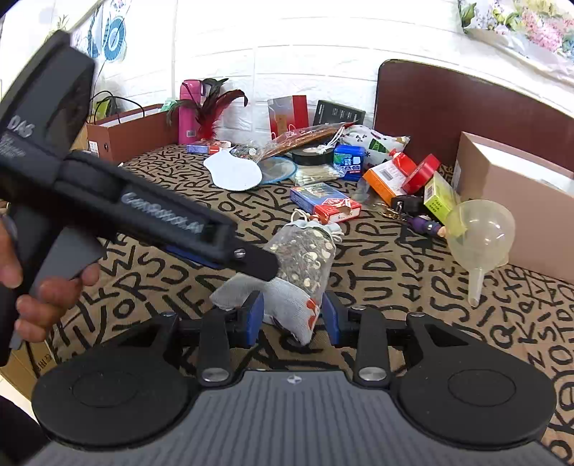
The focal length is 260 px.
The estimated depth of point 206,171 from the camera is 50 cm.
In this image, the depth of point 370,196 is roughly 40 cm.
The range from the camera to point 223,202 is 38 cm.
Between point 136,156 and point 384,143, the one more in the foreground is point 384,143.
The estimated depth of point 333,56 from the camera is 52 cm.
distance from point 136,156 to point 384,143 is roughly 62 cm
